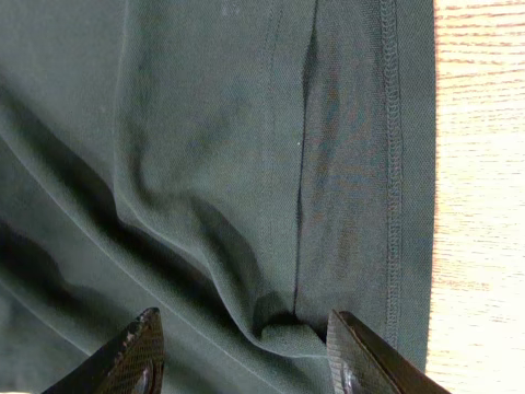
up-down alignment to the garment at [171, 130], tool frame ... up by 2.4 centimetres
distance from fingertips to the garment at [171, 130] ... 12.5 centimetres
